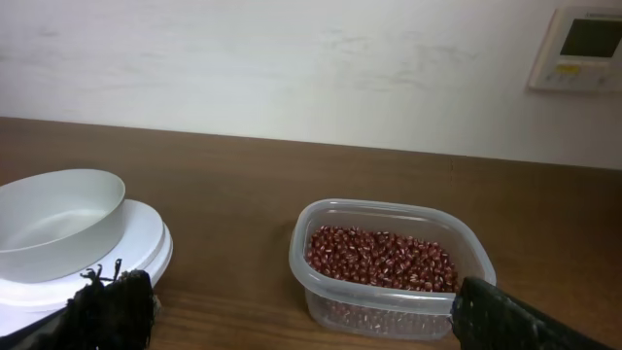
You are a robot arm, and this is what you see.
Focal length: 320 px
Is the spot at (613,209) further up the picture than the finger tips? Yes.
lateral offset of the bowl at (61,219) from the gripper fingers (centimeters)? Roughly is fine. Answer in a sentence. The lateral offset of the bowl at (61,219) from the gripper fingertips is 25 cm left.
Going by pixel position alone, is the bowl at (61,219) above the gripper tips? Yes.
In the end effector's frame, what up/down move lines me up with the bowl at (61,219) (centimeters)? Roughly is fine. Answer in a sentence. For the arm to point straight at the bowl at (61,219), its up/down shift in the tool frame is 10 cm down.
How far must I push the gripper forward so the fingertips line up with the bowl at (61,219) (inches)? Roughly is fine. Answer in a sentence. The axial distance from the jaws to the bowl at (61,219) is 8 in.
